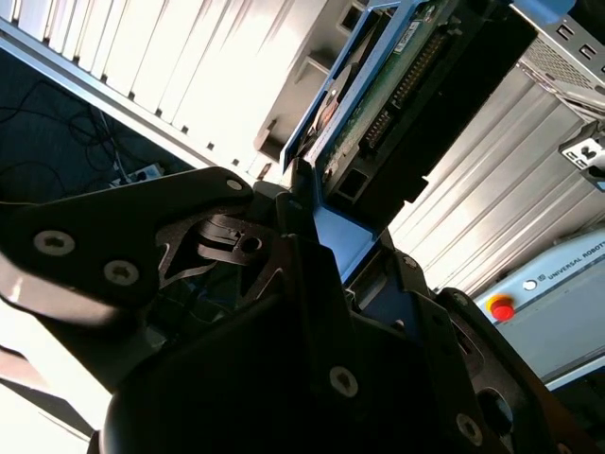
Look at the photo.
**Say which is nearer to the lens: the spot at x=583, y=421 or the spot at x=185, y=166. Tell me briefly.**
That would be the spot at x=185, y=166.

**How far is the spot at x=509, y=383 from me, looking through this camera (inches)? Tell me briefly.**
I'd estimate 4.0 inches.

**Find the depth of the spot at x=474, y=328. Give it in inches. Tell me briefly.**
The spot at x=474, y=328 sits about 4.5 inches away.

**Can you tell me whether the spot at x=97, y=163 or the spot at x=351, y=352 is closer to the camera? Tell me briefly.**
I'd say the spot at x=351, y=352.

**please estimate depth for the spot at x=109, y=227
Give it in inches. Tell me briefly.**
It's roughly 3.1 inches from the lens.

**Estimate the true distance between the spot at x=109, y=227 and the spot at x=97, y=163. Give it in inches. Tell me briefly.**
Roughly 63.3 inches.

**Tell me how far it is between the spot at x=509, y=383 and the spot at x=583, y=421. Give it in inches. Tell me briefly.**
Around 94.3 inches.

